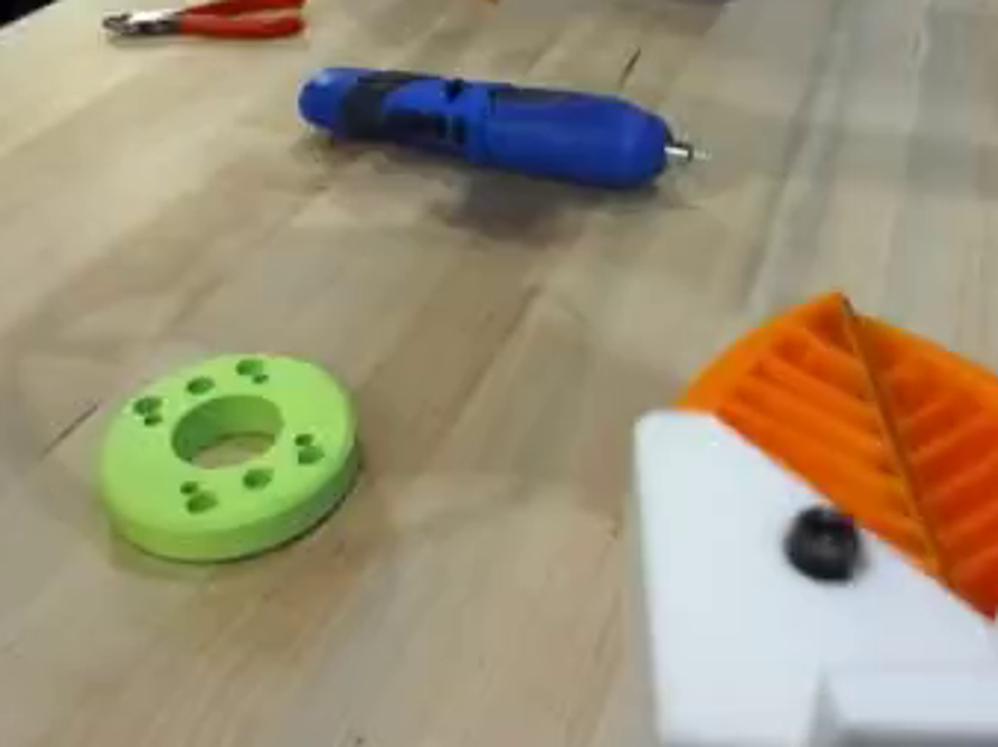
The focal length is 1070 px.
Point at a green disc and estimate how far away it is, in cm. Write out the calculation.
Pixel: (249, 400)
Edge pixels: (101, 457), (355, 457)
Span in the image = 355 − 101 = 254 px
Real span ≈ 8.6 cm
Depth = focal length × real span ÷ span in the image = 1070 × 8.6 ÷ 254 = 36.2 cm
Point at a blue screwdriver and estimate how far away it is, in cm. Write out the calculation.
Pixel: (577, 137)
Edge pixels: (301, 91), (691, 156)
Span in the image = √((691 − 301)² + (156 − 91)²) = 395 px
Real span ≈ 21.6 cm
Depth = focal length × real span ÷ span in the image = 1070 × 21.6 ÷ 395 = 58.5 cm
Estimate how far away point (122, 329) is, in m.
0.460
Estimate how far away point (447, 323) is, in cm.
46.6
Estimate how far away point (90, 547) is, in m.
0.362
